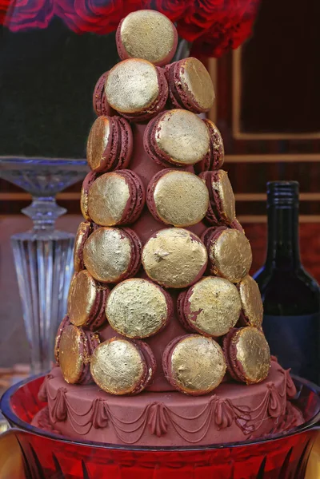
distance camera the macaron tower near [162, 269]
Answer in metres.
0.702 m
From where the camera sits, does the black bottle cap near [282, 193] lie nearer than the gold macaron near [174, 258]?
no
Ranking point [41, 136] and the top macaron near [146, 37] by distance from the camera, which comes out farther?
point [41, 136]
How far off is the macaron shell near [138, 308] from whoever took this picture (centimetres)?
69.8 cm
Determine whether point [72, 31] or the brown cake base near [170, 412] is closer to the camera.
the brown cake base near [170, 412]
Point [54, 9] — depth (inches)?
35.7 in
